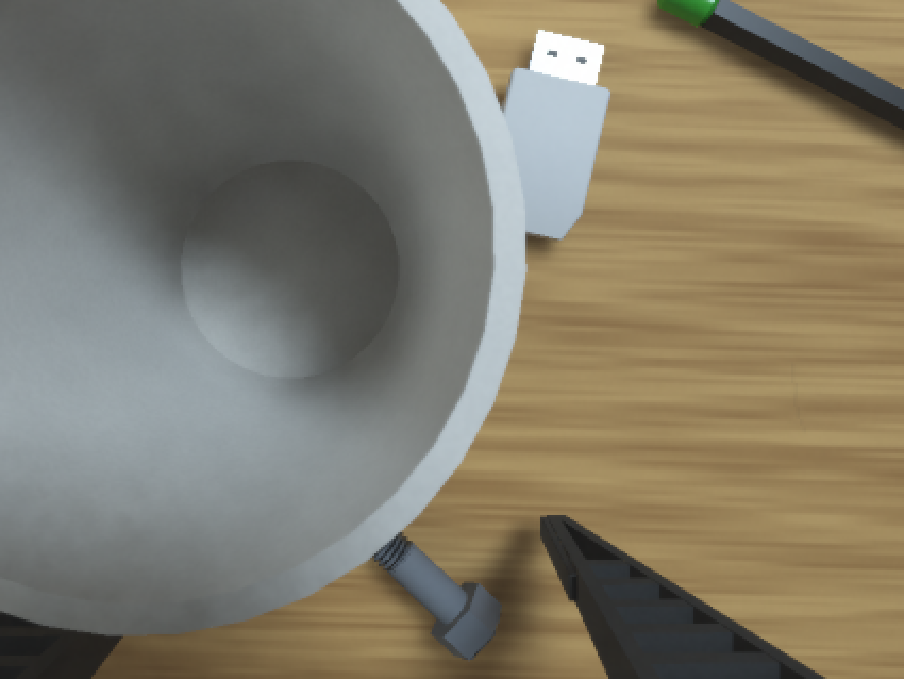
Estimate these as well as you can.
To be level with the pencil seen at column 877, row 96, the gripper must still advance six millimetres.
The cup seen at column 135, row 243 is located seventy-one millimetres from the end effector's fingertips.
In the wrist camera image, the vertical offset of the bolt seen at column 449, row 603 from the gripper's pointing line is fifteen millimetres down.
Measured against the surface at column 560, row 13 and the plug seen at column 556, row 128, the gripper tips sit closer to the plug seen at column 556, row 128.
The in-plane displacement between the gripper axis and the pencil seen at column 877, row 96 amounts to one hundred three millimetres to the right and eighty-seven millimetres up.
